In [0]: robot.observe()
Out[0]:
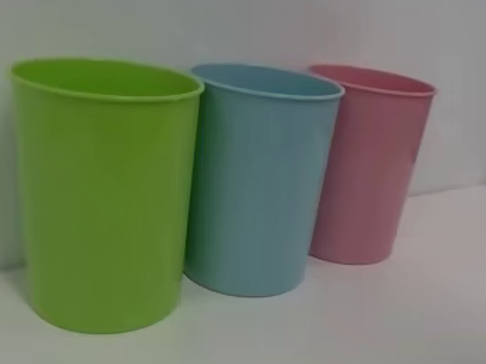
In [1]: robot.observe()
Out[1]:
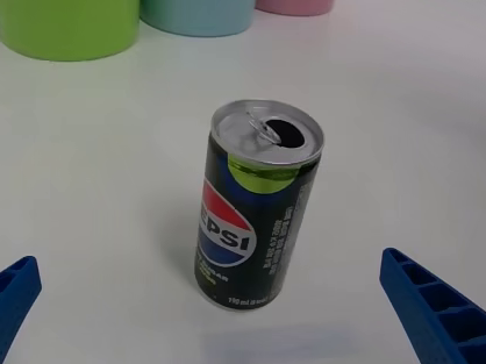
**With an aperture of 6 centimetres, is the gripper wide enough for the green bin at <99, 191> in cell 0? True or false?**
False.

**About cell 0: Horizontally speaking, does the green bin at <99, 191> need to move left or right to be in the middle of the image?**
Right.

